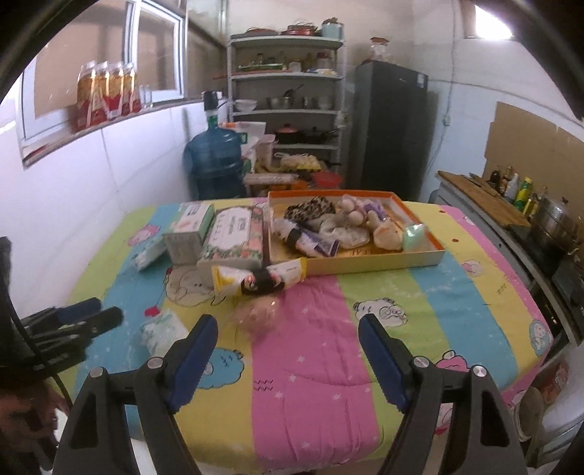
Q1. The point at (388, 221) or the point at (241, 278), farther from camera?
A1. The point at (388, 221)

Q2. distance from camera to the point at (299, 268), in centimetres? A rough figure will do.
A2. 27 cm

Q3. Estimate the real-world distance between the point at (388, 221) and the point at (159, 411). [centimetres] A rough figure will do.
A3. 38 cm

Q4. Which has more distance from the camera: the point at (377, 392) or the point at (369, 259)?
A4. The point at (369, 259)

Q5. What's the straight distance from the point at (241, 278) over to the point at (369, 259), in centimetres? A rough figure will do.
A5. 18 cm

